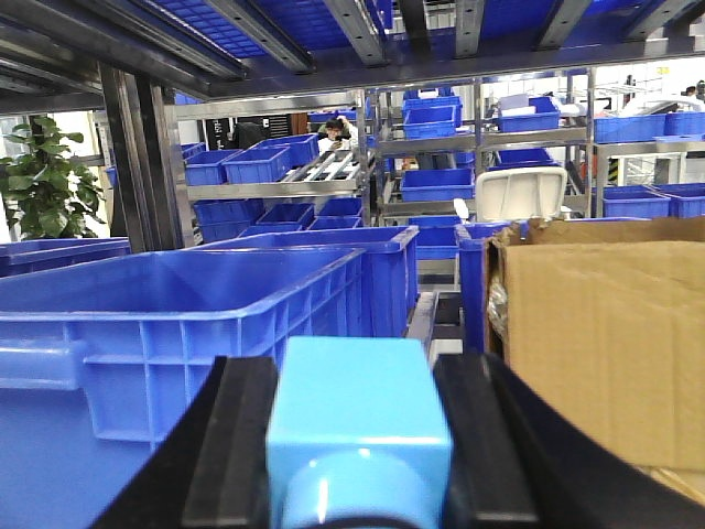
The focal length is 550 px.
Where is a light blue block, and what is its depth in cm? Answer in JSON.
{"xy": [360, 443], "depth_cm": 8.6}
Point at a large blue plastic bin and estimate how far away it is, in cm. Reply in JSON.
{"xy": [390, 281], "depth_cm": 74.7}
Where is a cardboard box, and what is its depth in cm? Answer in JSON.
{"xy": [606, 335], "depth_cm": 38.8}
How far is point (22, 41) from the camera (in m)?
0.802
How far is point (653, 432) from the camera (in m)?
0.385
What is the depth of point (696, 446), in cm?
37.9
